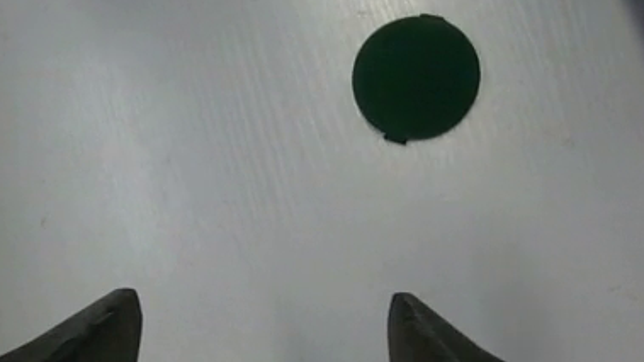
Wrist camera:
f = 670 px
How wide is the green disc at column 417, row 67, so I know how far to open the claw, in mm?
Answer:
53
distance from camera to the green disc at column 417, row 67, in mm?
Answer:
282
